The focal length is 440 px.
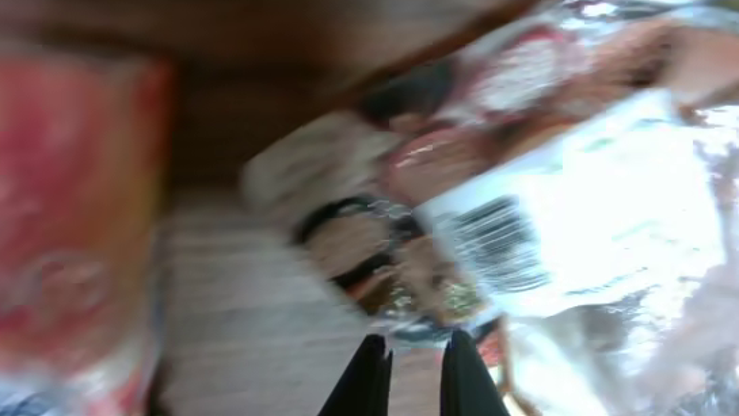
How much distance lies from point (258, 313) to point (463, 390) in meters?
0.068

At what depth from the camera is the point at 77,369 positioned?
8.1cm

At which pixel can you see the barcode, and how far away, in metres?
(498,245), 0.082 metres

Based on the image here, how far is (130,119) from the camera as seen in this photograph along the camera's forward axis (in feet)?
0.232

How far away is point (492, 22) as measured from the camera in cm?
9.1

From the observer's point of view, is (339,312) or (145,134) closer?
(145,134)

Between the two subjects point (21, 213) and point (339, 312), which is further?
point (339, 312)

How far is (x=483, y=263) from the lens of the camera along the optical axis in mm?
84

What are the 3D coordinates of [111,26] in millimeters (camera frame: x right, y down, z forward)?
(-48, -34, 83)

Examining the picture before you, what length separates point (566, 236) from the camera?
0.083 metres

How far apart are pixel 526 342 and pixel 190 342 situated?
84 millimetres

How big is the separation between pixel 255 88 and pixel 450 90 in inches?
1.58

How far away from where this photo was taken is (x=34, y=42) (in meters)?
0.083

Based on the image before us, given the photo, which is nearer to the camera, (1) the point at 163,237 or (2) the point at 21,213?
(2) the point at 21,213

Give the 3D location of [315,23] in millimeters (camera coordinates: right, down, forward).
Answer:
(-11, -37, 87)

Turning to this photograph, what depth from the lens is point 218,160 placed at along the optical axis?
97 mm

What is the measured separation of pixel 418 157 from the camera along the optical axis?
0.264 feet
